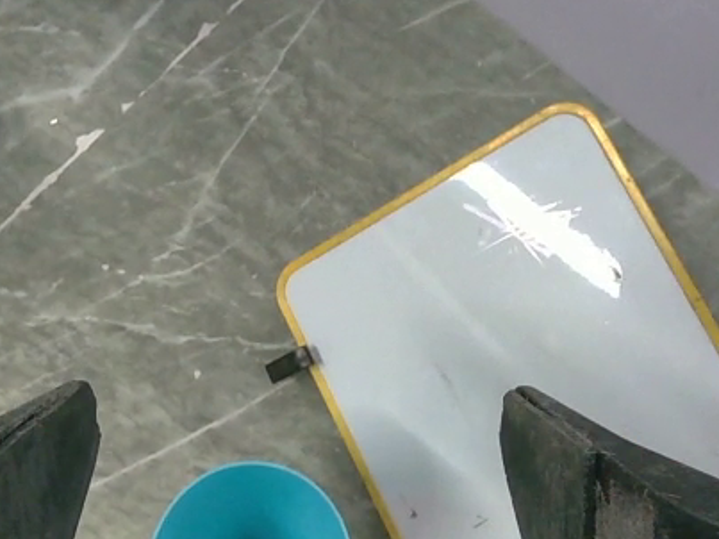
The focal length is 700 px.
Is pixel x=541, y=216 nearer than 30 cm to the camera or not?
no

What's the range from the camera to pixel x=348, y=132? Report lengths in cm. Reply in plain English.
51.1 cm from the camera.

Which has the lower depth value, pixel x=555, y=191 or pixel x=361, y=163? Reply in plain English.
Pixel x=555, y=191 is closest.

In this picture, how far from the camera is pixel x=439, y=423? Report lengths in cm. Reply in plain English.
The camera is 40.2 cm from pixel x=439, y=423.

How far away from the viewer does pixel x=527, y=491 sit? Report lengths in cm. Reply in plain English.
It's roughly 13.2 cm from the lens.

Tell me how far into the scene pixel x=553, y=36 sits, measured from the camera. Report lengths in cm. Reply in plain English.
It's 54.3 cm away.

